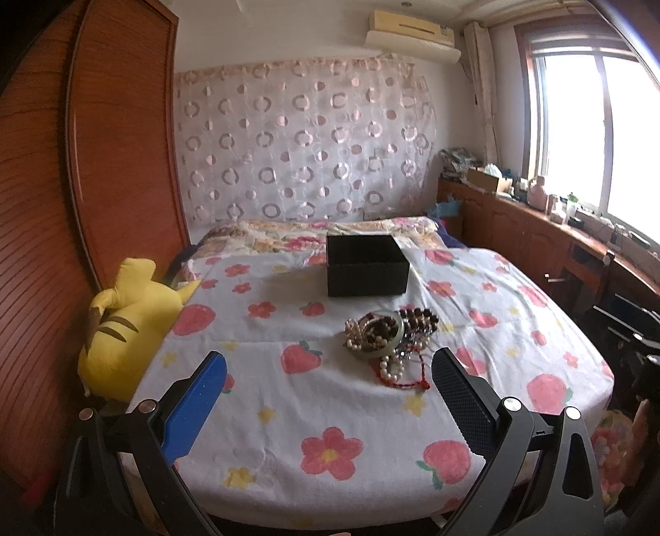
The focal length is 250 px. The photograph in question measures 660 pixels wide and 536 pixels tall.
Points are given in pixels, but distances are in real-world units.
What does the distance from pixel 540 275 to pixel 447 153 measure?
1460mm

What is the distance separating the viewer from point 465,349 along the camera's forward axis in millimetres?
297

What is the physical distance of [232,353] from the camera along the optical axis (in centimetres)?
30.2

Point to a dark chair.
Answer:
[626,325]

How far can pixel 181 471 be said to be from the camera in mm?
156

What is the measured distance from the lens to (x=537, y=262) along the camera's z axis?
116.2 centimetres

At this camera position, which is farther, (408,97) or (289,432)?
(408,97)

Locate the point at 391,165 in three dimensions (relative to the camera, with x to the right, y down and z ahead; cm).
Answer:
(55.9, -104.0, 207.6)

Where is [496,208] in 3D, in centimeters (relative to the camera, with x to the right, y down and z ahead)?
(120.3, -51.9, 149.8)

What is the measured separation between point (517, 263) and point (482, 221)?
472 millimetres

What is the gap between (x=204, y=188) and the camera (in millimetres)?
1968

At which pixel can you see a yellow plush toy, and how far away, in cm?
(123,325), 46.3 cm

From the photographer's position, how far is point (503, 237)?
1.462 m

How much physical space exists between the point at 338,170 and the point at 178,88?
1700 millimetres

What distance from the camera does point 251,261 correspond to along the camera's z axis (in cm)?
53.4

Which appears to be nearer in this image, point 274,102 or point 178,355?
point 178,355

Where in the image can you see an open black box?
[366, 264]

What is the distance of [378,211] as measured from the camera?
2.299 meters

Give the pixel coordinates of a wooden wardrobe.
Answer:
(102, 173)

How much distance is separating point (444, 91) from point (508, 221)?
1439mm

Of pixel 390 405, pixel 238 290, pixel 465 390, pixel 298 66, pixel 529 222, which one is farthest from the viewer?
pixel 298 66
